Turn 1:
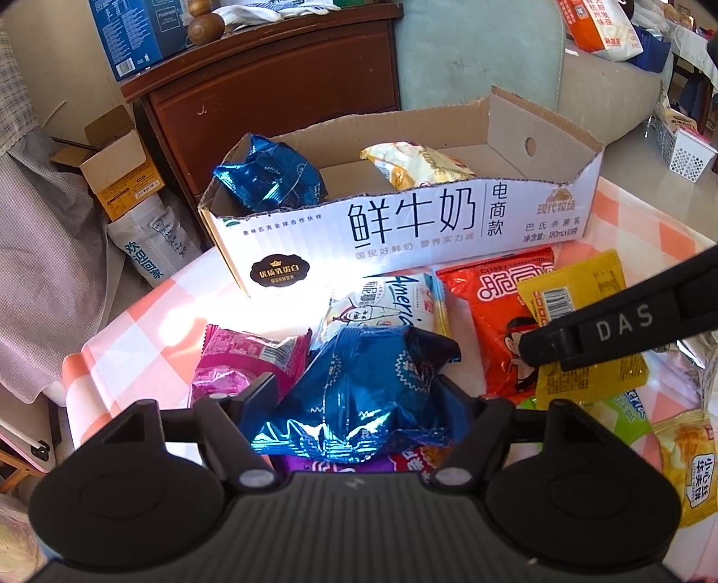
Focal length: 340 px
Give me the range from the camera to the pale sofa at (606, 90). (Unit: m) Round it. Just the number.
0.50
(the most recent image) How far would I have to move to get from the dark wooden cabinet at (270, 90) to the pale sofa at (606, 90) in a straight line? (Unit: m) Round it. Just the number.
0.75
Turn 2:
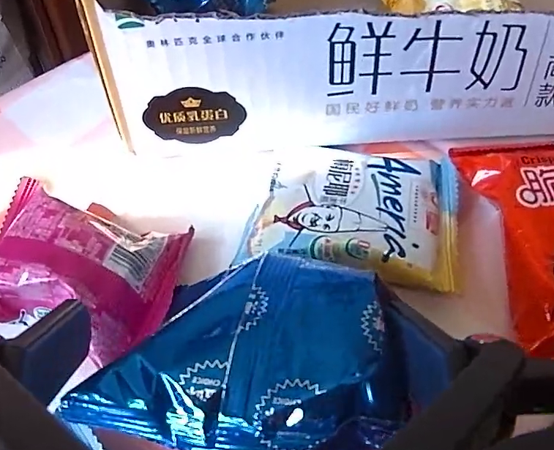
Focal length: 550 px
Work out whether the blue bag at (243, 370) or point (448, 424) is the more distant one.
blue bag at (243, 370)
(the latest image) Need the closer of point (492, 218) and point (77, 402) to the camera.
point (77, 402)
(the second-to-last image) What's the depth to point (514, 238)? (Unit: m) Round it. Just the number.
0.23
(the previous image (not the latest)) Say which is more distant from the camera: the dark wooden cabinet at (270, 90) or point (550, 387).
dark wooden cabinet at (270, 90)
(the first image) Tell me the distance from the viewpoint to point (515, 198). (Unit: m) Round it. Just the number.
0.20
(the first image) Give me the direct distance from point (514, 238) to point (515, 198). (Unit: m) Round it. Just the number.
0.04
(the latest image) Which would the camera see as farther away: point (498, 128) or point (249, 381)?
point (498, 128)
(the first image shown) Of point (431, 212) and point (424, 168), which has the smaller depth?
point (431, 212)
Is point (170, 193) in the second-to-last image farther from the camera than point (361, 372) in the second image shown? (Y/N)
Y
